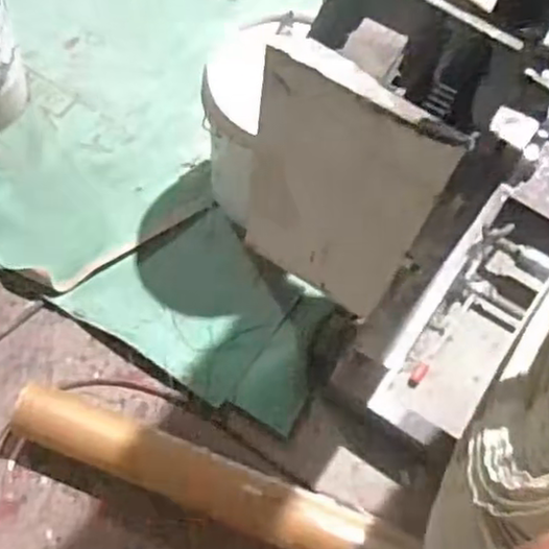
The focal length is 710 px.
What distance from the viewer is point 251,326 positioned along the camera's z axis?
4.872 feet

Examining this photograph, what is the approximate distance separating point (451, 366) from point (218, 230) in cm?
56.7

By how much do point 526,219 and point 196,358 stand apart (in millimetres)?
762

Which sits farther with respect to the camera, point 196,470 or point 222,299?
point 222,299

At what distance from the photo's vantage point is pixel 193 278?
59.13 inches

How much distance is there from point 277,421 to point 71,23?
1.17 meters

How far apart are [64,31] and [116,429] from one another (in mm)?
1088

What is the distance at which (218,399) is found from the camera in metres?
1.42

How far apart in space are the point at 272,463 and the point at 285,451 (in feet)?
0.11

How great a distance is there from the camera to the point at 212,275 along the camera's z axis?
4.924 ft

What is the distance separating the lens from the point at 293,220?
0.95m

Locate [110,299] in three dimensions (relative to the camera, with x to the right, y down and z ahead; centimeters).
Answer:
(-35.1, 5.2, 148.9)

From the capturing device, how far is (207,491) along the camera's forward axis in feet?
4.04

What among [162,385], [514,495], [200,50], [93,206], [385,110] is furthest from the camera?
[200,50]

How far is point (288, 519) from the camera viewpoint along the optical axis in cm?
120.0

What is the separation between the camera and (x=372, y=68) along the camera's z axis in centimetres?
76.7

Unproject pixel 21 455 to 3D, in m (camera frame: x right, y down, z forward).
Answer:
(-0.487, 0.348, 1.332)

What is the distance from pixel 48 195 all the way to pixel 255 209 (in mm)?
735

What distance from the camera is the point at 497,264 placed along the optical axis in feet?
5.20

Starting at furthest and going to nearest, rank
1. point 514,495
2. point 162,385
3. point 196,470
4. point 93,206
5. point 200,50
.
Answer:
point 200,50
point 93,206
point 162,385
point 196,470
point 514,495

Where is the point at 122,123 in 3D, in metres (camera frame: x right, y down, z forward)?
(-0.380, -0.375, 1.748)

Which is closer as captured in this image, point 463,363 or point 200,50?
point 463,363

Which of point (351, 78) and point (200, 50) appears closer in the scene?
point (351, 78)
